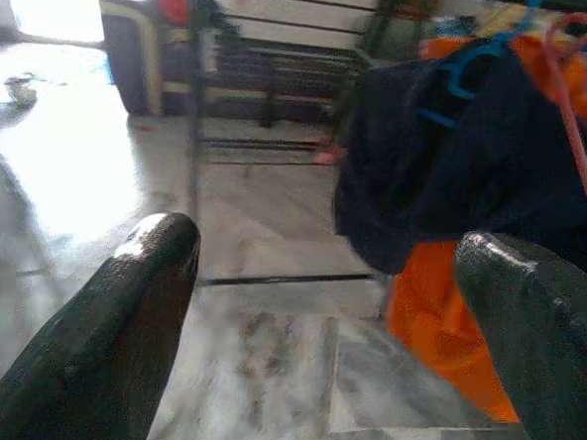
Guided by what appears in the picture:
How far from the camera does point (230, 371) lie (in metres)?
0.915

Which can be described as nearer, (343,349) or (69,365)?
(69,365)

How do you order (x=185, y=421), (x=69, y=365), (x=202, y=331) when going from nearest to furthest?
(x=69, y=365)
(x=185, y=421)
(x=202, y=331)

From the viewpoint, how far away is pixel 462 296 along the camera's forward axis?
4.03 inches

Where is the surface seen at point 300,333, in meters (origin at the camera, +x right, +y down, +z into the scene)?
(0.020, 0.285, 1.018)

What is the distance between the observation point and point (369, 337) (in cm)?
103.7

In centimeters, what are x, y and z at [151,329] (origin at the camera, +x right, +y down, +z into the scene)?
(-2.6, 2.0, 7.4)

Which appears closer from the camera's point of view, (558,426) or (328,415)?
(558,426)

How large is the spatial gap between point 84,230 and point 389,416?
963 millimetres

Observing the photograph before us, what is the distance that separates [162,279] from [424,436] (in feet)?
3.118

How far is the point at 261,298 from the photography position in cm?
108.8

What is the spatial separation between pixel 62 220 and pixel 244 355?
2.305 feet

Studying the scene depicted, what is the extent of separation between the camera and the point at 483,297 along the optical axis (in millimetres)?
91

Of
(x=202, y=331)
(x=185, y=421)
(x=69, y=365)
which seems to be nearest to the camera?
(x=69, y=365)

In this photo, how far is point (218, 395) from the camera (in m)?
0.867

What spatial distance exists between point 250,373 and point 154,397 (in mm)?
896

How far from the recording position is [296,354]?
38.24 inches

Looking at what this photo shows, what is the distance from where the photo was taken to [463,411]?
0.908 meters

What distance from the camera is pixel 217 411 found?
84.2cm

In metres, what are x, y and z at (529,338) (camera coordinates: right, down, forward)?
(0.044, 0.022, 0.074)

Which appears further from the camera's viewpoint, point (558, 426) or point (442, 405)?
point (442, 405)

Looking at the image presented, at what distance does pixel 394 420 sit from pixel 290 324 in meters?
0.326
